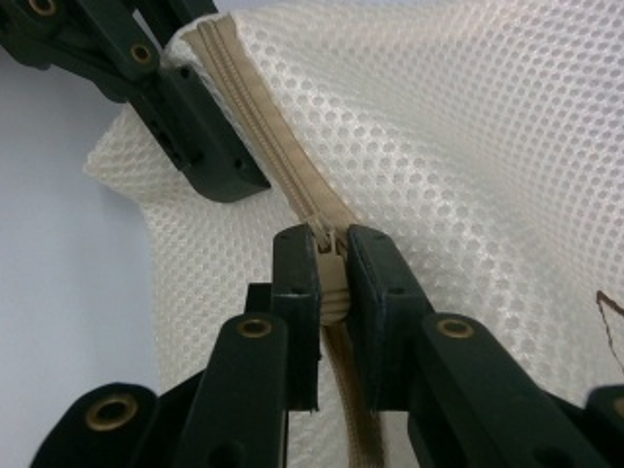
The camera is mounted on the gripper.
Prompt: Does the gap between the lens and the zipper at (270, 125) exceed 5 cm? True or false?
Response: True.

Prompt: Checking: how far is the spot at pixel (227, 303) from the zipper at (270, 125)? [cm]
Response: 5.5 cm.

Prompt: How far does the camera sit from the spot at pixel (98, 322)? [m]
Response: 0.147 m.

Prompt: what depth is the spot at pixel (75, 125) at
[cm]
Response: 17.2 cm.

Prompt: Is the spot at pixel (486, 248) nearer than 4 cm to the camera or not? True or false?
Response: False.

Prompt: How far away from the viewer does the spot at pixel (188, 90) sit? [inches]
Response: 4.3 in.

